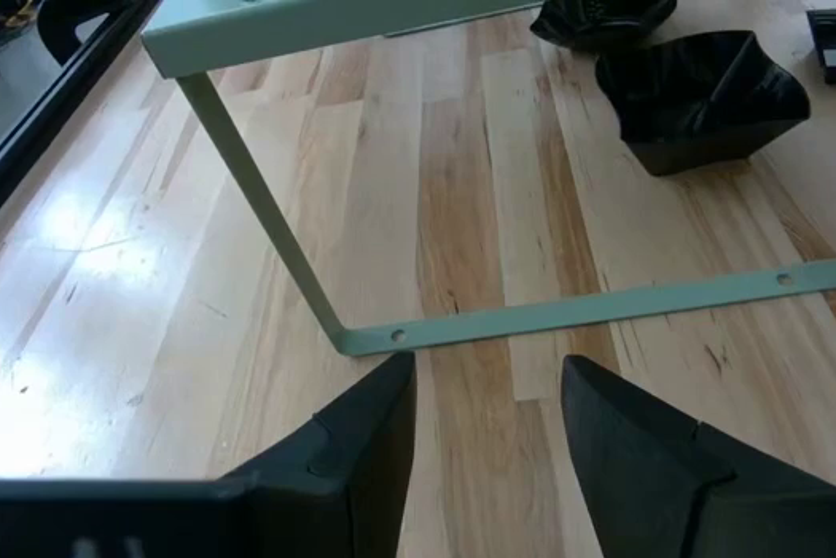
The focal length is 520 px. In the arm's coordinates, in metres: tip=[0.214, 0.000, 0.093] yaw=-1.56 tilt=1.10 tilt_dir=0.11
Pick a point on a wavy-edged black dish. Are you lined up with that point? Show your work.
Wavy-edged black dish: at (707, 101)
Going straight down, the gripper lands at: (536, 536)
Gap right in the picture ≈ 0.124 m
Gap up in the picture ≈ 0.217 m
Picture right, in the arm's axes = (cos(yaw), sin(yaw)) = (cos(-1.56), sin(-1.56)) = (0.011, -1.000)
Picture up, in the arm's axes = (-sin(yaw), cos(yaw)) = (1.000, 0.011)
Move = gap right * picture right + gap up * picture up = 0.124 * (0.011, -1.000) + 0.217 * (1.000, 0.011) = (0.218, -0.122) m
New position = tip + move = (0.214, 0.000) + (0.218, -0.122) = (0.432, -0.122) m
Length of the move = sqrt(0.218^2 + (-0.122)^2) = 0.250 m
Lined up (within 0.02 m)? 0.250 >= 0.02, so no
